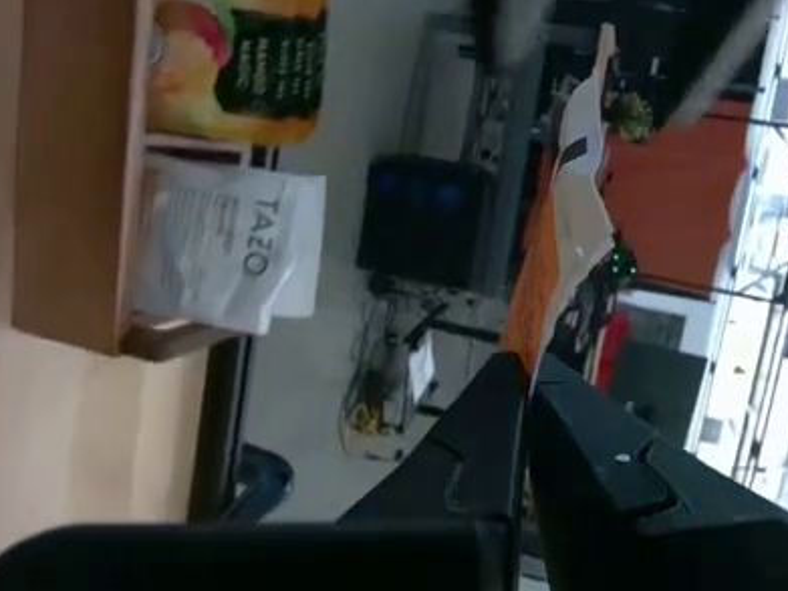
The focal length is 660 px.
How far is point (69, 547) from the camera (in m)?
0.034
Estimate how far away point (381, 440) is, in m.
3.246
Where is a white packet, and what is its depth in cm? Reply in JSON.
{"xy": [234, 249], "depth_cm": 27.8}
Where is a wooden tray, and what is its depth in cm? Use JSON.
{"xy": [85, 158], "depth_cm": 23.6}
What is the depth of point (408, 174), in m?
2.569
